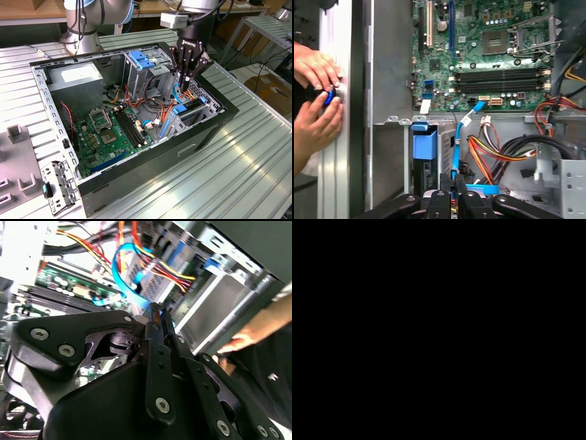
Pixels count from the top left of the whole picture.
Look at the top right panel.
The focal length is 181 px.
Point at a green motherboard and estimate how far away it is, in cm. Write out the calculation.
Location: (485, 50)
Endpoints: (412, 55), (551, 55)
Size in pixels = 551 − 412 = 139 px
Real size ≈ 24.5 cm
Depth = focal length × real size / size in pixels = 181 × 24.5 / 139 = 31.9 cm
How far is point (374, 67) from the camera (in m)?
0.254
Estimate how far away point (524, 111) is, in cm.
30.6
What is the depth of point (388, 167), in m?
0.279
